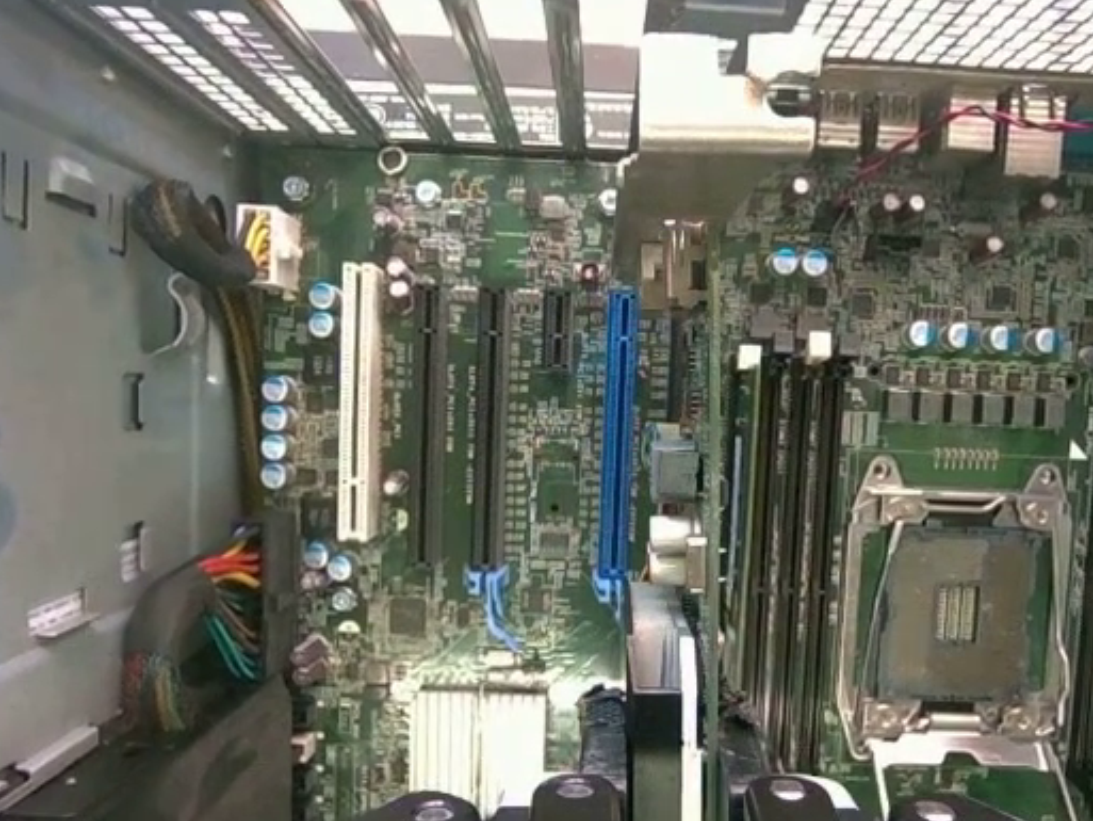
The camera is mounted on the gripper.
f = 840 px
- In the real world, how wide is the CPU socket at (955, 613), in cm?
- Approx. 7.6 cm
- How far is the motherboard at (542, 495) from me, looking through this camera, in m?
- Approx. 0.275 m
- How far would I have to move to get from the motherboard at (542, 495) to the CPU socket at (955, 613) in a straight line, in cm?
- Approx. 14.3 cm
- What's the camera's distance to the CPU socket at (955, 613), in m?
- Approx. 0.280 m
